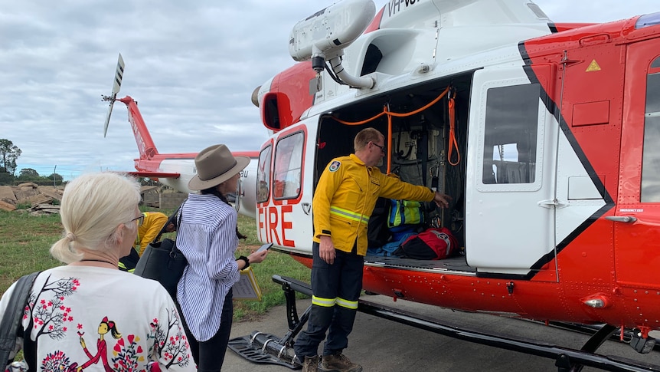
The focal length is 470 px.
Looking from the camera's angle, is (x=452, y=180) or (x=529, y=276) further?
(x=452, y=180)

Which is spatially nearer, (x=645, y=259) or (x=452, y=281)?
(x=645, y=259)

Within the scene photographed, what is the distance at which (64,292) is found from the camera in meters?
1.34

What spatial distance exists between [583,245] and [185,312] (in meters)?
2.25

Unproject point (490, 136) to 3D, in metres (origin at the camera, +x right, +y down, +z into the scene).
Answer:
(1.03, -0.32, 3.05)

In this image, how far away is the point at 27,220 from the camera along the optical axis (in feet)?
53.5

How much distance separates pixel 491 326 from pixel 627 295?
2762 millimetres

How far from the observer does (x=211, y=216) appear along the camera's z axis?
2.67 m

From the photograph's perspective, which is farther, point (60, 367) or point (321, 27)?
point (321, 27)

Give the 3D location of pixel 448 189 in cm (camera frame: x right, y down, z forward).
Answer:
(117, 3, 470)

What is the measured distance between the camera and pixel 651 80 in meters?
2.50

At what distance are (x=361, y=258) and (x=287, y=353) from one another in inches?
46.9

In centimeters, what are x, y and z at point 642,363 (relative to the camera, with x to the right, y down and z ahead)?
(176, 100, 267)

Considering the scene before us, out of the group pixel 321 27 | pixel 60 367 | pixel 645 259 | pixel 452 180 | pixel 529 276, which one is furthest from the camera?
pixel 452 180

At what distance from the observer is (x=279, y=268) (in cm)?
843

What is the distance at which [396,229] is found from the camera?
14.4 feet

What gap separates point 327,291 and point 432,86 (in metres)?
1.77

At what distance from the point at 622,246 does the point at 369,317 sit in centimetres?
350

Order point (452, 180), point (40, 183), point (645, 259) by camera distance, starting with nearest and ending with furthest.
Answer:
point (645, 259)
point (452, 180)
point (40, 183)

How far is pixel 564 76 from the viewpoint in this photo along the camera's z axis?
279 cm

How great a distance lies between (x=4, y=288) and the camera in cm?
634

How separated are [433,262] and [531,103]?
1353mm

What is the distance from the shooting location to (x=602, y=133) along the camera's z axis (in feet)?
8.60
